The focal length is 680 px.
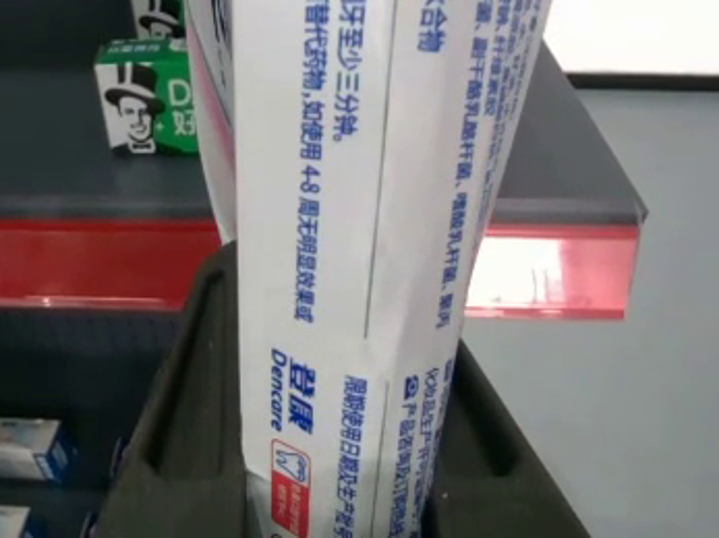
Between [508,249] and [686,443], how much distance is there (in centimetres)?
130.6

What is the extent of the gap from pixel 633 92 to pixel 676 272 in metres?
0.849

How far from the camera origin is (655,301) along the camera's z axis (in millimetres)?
1695

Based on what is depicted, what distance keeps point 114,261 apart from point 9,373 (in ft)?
1.759

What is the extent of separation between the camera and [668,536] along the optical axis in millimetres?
1281

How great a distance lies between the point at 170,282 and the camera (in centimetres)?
29.8

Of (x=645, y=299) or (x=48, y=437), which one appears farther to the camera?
(x=645, y=299)

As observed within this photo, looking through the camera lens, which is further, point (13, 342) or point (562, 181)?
point (13, 342)

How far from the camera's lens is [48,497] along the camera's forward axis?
2.035ft

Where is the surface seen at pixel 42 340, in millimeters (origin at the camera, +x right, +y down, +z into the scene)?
(-375, 84, 753)

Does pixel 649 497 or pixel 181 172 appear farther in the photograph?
pixel 649 497

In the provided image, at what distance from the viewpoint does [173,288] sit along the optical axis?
0.980ft

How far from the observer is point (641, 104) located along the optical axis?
2327 mm

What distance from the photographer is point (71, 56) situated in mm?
429

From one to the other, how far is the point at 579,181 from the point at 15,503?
587 mm

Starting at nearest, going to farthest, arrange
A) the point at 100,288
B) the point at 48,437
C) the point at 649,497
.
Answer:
1. the point at 100,288
2. the point at 48,437
3. the point at 649,497

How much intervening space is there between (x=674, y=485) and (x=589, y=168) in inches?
48.06

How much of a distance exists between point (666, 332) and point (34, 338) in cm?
137.5

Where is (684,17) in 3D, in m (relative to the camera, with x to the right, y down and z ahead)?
(1.034, -0.814, 2.394)

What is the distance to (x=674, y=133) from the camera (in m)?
2.221

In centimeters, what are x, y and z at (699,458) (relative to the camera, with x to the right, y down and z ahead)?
(64.5, 36.8, 140.2)

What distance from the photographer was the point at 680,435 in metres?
1.438

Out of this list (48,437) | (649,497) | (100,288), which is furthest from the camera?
(649,497)
